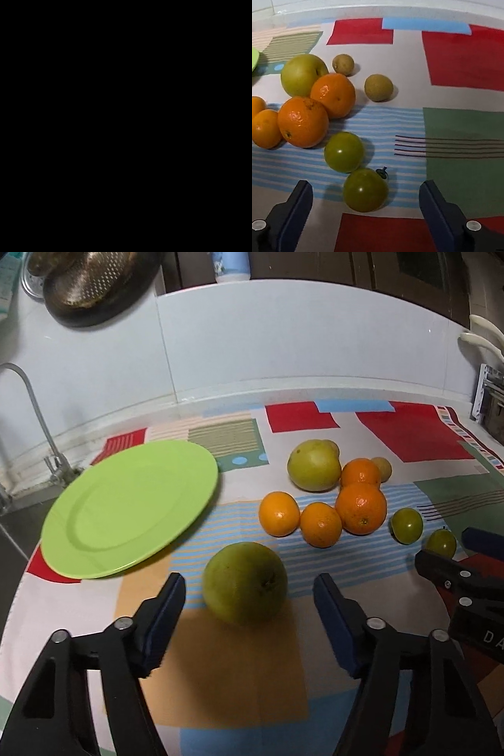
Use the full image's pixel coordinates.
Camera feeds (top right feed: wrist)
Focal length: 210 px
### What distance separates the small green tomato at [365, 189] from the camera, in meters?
About 0.120 m.

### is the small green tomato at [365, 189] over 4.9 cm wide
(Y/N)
N

